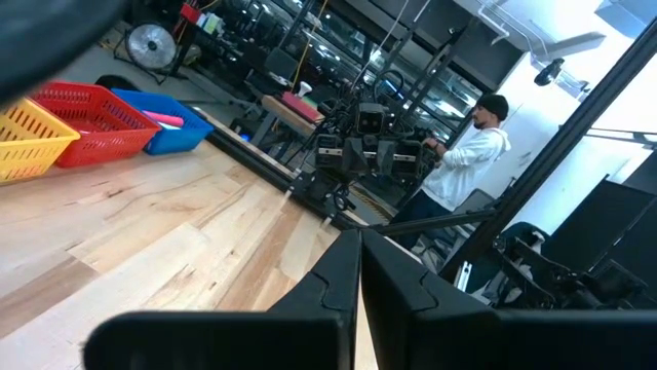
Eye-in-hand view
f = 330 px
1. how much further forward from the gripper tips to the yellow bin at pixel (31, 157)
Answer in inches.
Along the tool axis, the yellow bin at pixel (31, 157) sits beyond the tool tip by 8.1 inches.
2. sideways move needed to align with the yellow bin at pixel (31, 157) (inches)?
The lateral offset of the yellow bin at pixel (31, 157) from the gripper fingertips is 11.6 inches to the left.
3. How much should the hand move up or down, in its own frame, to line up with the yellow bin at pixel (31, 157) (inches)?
In the gripper frame, the vertical correction needed to align with the yellow bin at pixel (31, 157) is 0.9 inches down.
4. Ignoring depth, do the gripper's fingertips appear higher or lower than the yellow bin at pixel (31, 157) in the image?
The gripper's fingertips are lower in the image.
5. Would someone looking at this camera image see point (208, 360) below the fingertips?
Yes.
